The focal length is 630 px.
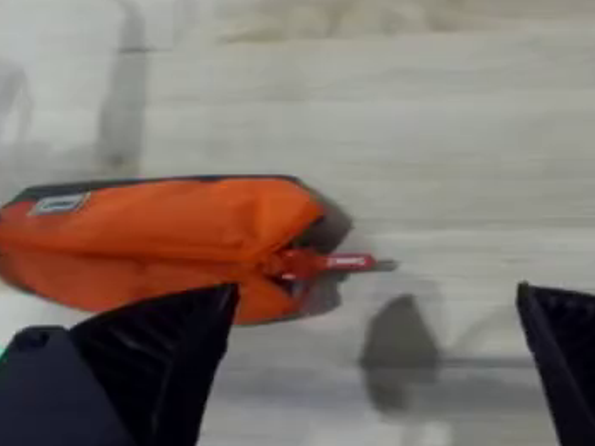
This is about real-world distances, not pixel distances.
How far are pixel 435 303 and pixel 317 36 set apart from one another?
8.05 inches

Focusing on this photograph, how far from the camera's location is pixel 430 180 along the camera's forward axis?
0.407m

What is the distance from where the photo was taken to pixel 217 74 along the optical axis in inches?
18.17

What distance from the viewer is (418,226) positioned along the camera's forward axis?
404 mm

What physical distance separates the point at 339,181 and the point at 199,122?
0.113 metres

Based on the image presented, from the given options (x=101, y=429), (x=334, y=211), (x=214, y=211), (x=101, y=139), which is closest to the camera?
(x=101, y=429)

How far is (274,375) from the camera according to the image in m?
0.415

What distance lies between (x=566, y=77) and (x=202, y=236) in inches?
9.94

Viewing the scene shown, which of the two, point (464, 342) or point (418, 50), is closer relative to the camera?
point (464, 342)

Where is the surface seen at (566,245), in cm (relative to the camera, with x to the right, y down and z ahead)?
(16.9, 1.4, 37.6)

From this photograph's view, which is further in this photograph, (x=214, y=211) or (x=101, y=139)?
(x=101, y=139)

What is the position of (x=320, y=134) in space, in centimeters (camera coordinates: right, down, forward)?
(1.7, -6.1, 43.3)

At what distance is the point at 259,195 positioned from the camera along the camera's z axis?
0.386 m

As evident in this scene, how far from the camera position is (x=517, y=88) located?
402 mm

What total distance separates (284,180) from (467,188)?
0.123 metres

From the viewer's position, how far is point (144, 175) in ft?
1.523

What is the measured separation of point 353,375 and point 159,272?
137 millimetres

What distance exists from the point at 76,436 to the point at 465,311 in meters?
0.307

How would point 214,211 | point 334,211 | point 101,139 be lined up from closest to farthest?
point 214,211
point 334,211
point 101,139

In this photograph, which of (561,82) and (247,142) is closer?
(561,82)

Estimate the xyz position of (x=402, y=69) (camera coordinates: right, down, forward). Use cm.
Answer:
(7.2, -10.5, 42.5)

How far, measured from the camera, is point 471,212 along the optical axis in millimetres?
396

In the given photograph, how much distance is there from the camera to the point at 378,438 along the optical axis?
389 millimetres
